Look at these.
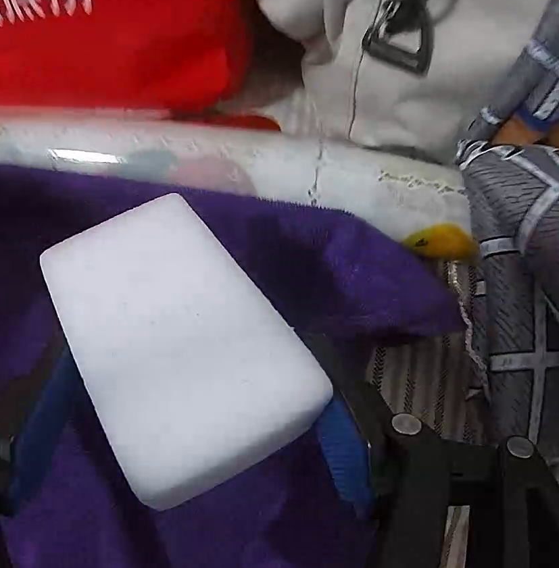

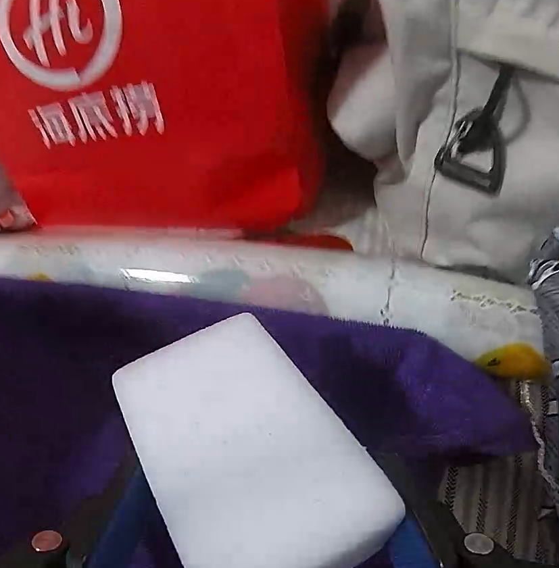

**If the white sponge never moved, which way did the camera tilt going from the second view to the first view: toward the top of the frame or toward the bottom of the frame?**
toward the bottom of the frame

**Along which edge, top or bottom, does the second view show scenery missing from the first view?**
top

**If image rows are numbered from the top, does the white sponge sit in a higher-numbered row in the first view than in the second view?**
no

